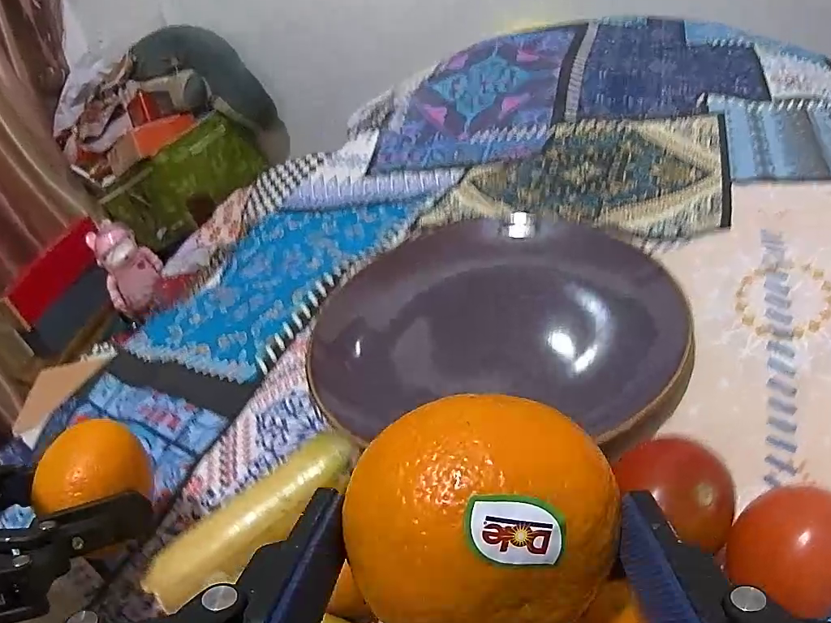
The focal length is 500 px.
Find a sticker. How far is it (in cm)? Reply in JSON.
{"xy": [509, 528], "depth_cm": 9.4}
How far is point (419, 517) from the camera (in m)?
0.096
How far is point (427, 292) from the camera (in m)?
0.285
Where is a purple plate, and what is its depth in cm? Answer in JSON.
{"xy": [554, 312], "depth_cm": 25.9}
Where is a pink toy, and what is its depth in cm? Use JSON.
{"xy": [130, 264], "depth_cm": 80.5}
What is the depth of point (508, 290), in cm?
27.8
